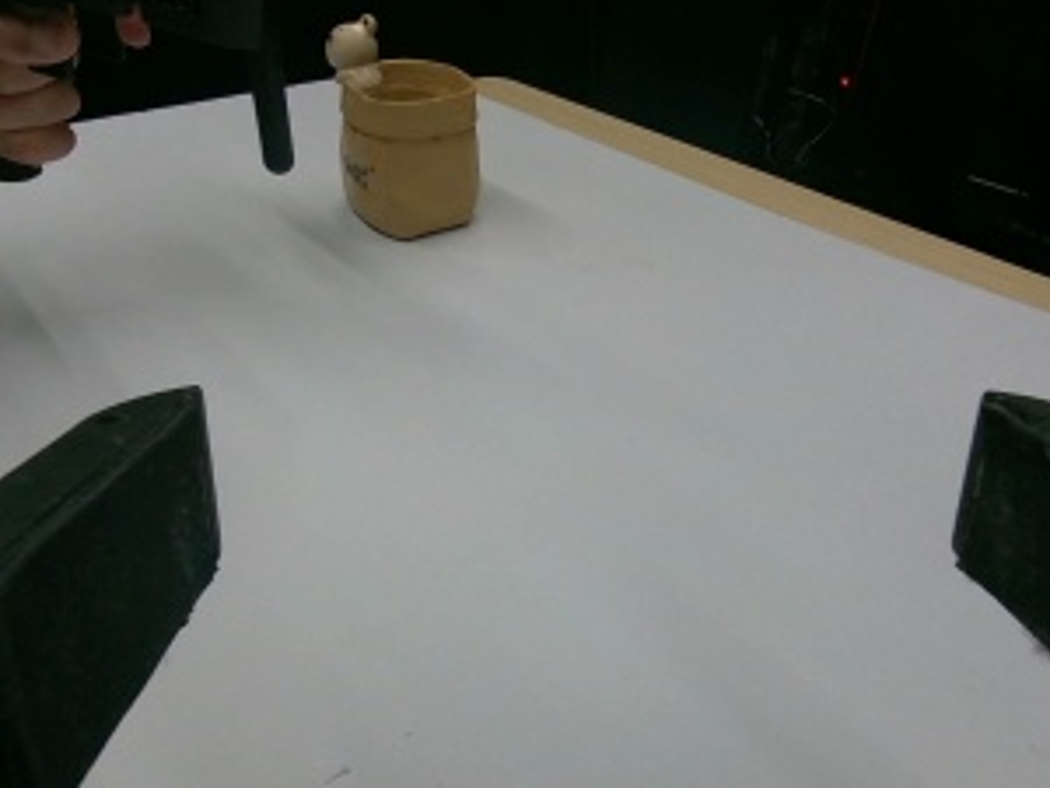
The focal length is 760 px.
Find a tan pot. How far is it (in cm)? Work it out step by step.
Pixel: (411, 173)
Edges: (341, 148), (477, 148)
Size in pixels = 477 - 341 = 136 px
Actual size: about 7.3 cm
Distance from the camera = focal length * actual size / size in pixels = 760 * 7.3 / 136 = 40.8 cm
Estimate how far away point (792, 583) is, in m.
0.24
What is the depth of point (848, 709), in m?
0.20
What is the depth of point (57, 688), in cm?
6.2
